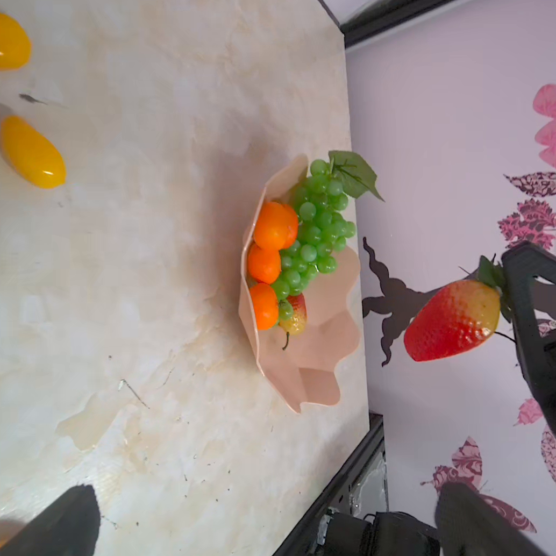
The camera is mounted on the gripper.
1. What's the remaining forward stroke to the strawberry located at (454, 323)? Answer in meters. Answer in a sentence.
Looking down the gripper's axis, the fingertips are behind the strawberry located at (454, 323) by 0.118 meters.
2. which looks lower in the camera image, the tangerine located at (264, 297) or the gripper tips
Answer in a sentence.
In the camera image, the gripper tips appear lower than the tangerine located at (264, 297).
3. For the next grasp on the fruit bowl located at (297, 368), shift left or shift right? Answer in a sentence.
For alignment with the fruit bowl located at (297, 368), the direction of travel is right.
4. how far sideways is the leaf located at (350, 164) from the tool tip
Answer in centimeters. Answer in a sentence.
For the fingers to line up with the leaf located at (350, 164), the hand should shift 9.3 centimeters to the right.
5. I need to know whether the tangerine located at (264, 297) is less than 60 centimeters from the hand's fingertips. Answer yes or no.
Yes
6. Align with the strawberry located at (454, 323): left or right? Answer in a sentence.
Horizontally, the strawberry located at (454, 323) is offset from the gripper to the right.
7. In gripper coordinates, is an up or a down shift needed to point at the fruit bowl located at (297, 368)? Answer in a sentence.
In the gripper's frame, pointing straight at the fruit bowl located at (297, 368) requires the gripper to move down.
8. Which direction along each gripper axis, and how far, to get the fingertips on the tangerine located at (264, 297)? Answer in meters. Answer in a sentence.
In the end effector's frame, the offset from the fingertips to the tangerine located at (264, 297) is 0.003 meters to the right, 0.065 meters down and 0.253 meters forward.
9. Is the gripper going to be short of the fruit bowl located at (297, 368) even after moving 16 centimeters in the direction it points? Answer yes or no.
Yes
